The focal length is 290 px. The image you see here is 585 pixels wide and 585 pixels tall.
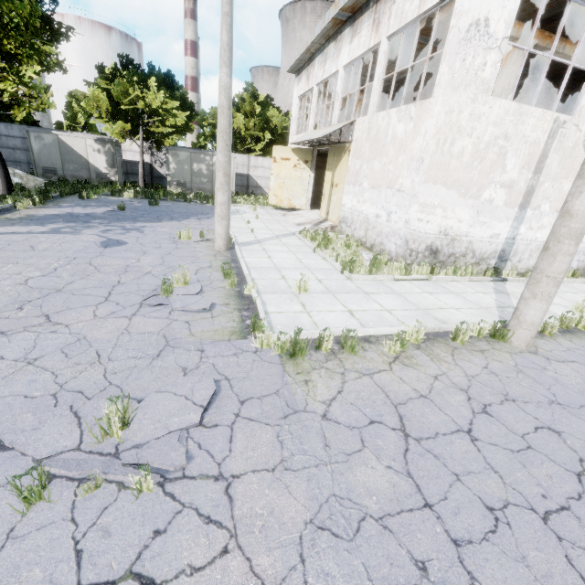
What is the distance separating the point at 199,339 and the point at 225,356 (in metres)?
0.64

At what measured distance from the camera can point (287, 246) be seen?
1168 centimetres

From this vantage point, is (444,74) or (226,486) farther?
(444,74)

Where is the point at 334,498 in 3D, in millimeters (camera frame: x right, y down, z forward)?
(388, 1924, 2730)

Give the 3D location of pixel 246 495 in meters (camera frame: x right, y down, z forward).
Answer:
(-0.42, 1.85, 2.66)

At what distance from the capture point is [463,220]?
9.81m

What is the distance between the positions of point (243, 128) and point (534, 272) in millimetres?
27225

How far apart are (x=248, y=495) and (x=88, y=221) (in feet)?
42.0

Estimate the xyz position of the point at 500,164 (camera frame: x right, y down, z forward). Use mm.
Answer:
(6626, -4092, 9320)

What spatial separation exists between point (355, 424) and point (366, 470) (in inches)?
23.4

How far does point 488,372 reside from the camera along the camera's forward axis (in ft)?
16.3

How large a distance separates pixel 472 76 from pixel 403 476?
393 inches

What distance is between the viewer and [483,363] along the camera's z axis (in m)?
5.23

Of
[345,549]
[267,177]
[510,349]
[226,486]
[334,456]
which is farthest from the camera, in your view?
[267,177]

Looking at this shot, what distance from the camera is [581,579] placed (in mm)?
2363

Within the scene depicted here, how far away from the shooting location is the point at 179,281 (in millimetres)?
6703

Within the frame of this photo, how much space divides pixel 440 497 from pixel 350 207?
1301 cm

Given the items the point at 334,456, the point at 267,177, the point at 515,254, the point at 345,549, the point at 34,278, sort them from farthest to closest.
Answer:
1. the point at 267,177
2. the point at 515,254
3. the point at 34,278
4. the point at 334,456
5. the point at 345,549

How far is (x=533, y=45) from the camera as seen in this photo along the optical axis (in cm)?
1075

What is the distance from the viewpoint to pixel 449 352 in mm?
5449

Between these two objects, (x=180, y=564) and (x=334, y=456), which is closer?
(x=180, y=564)

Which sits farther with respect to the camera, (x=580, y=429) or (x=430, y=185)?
(x=430, y=185)

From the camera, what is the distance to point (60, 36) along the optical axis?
13.4 m
